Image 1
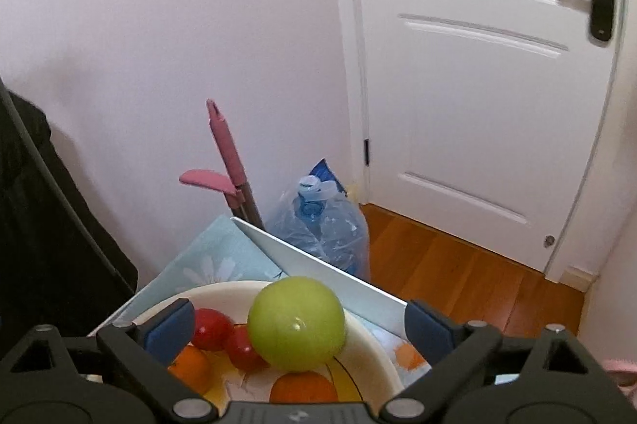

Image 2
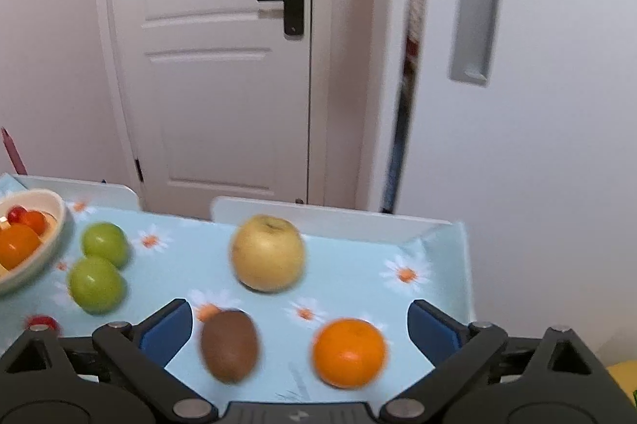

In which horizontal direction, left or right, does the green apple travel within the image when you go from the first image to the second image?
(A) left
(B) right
A

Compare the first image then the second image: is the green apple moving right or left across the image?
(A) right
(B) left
B

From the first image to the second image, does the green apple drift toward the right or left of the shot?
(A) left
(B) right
A

